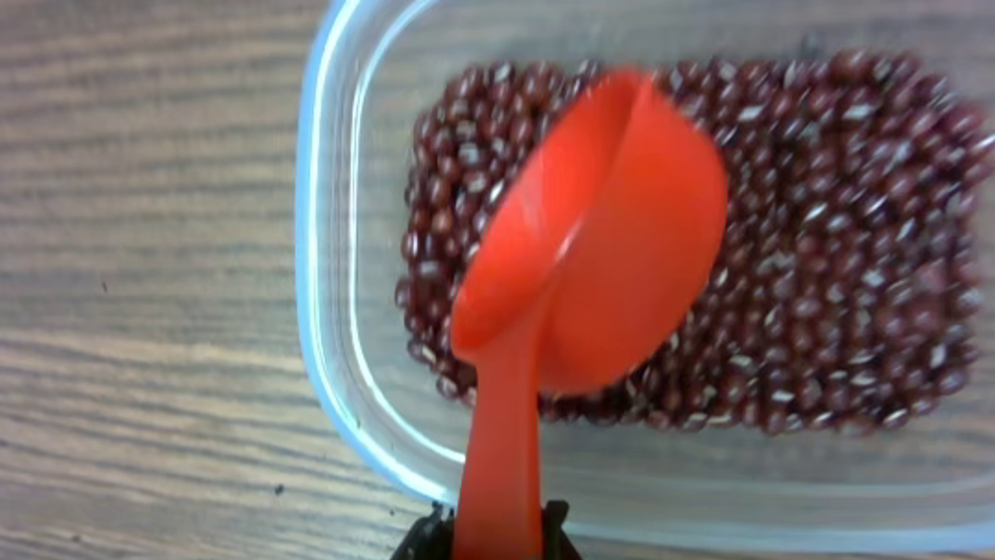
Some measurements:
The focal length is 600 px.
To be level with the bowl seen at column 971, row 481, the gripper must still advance 2.8 inches.
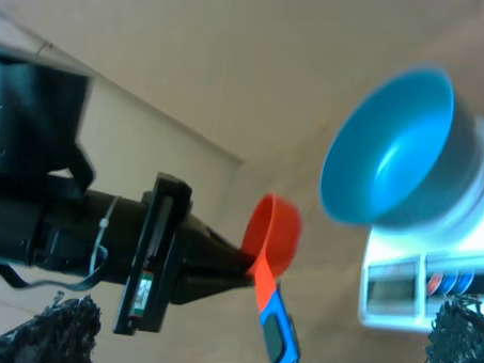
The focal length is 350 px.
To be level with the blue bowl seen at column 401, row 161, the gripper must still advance 11.7 inches.
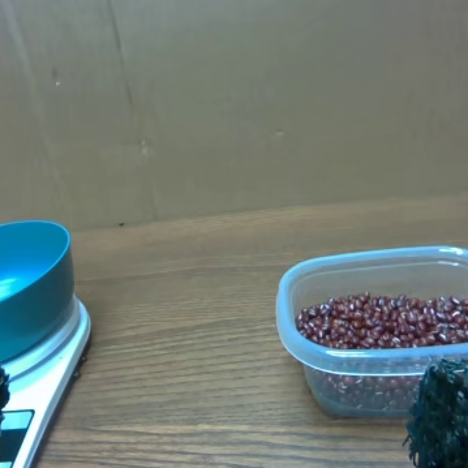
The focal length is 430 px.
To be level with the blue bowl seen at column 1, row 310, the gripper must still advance 7.2 inches.
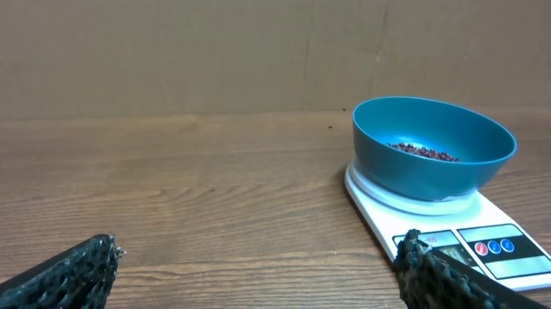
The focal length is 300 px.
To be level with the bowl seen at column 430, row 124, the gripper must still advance 12.1 inches.
